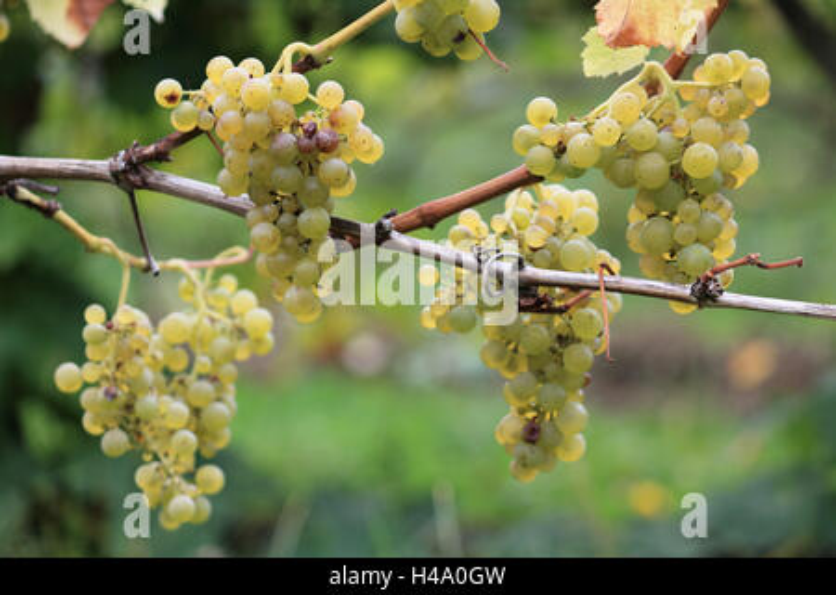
Prompt: From the camera's point of view, which is nearer: the point at x=207, y=413 or the grape stem @ x=749, y=263?
Response: grape stem @ x=749, y=263

Prompt: How far into the scene is the point at x=240, y=136, counting from the camera, in m? Number only.
Response: 0.520

Prompt: Determine the additional camera distance of the point at x=162, y=424 over the point at x=283, y=211. Measure in m. Number only.
Response: 0.082

Prompt: If I'm looking through this camera, how far away is the grape bunch @ x=535, y=337, in m? Number only.
Response: 0.575

Prompt: Not the pixel distance, the real one: how far is the grape bunch @ x=535, y=337 from the grape stem @ x=749, y=263, in m? Number only.
Response: 0.102

Prompt: If you stretched a string from the point at x=283, y=211 straight to the point at x=162, y=424, how long would it be, in m? Number only.
Response: 0.143

